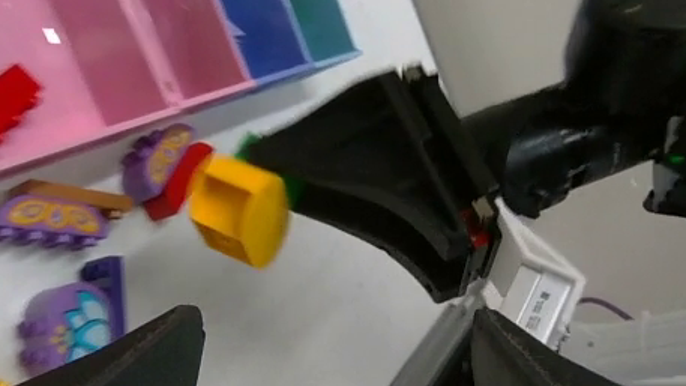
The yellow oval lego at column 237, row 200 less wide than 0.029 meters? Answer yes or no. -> No
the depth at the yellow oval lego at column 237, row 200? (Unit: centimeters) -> 28.1 centimeters
